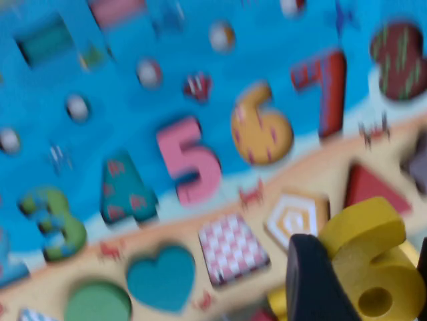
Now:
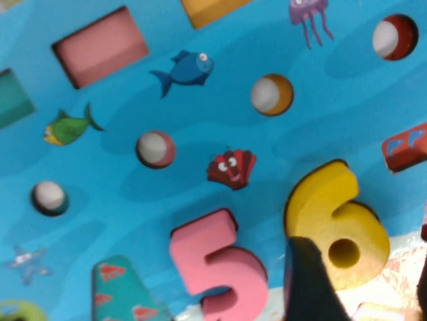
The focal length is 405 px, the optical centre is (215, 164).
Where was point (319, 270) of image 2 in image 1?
on the gripper
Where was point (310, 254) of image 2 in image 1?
on the gripper
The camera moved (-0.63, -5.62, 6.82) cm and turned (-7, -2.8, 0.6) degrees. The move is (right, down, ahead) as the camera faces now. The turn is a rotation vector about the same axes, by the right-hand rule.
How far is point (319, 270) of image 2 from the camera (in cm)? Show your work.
In image 1: it moves with the camera, so can't triangulate
Estimated depth ≈ 9.2 cm
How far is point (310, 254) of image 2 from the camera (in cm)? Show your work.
In image 1: it moves with the camera, so can't triangulate
Estimated depth ≈ 10.0 cm
